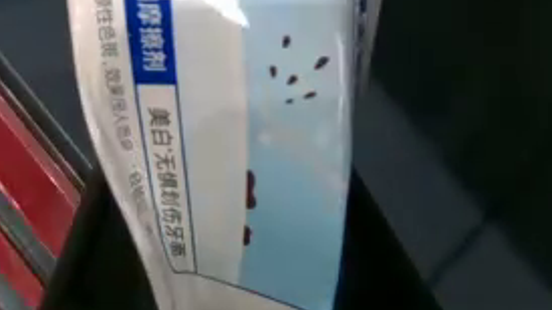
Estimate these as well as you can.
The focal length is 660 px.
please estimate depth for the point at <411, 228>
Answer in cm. Roughly 32.2 centimetres
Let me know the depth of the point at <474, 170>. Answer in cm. Roughly 34.8 centimetres
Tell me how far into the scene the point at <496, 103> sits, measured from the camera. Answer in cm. Roughly 36.5 centimetres
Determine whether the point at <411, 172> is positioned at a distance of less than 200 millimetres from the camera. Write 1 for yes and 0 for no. 0
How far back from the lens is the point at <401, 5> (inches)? Roughly 14.0 inches
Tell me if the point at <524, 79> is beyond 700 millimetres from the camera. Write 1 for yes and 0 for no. 0
